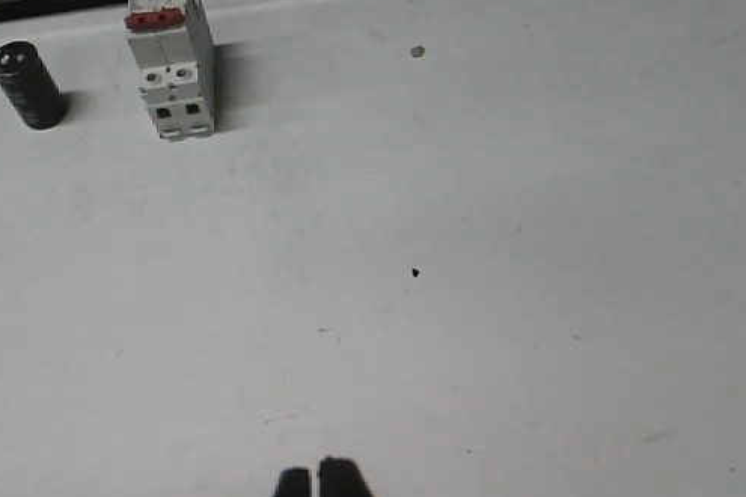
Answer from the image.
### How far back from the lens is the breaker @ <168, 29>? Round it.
Approximately 41cm.

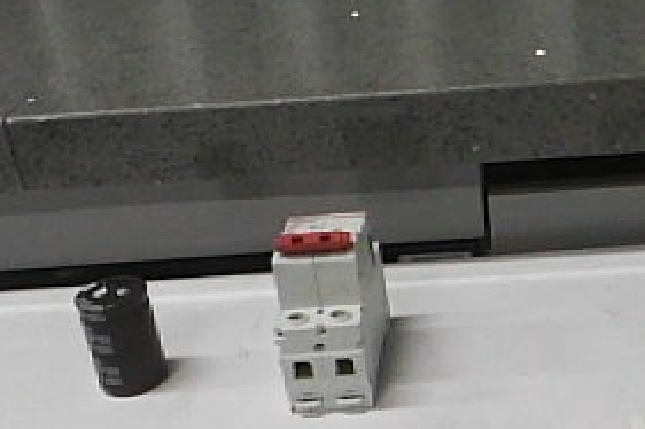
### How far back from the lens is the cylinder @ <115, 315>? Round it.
Approximately 49cm.

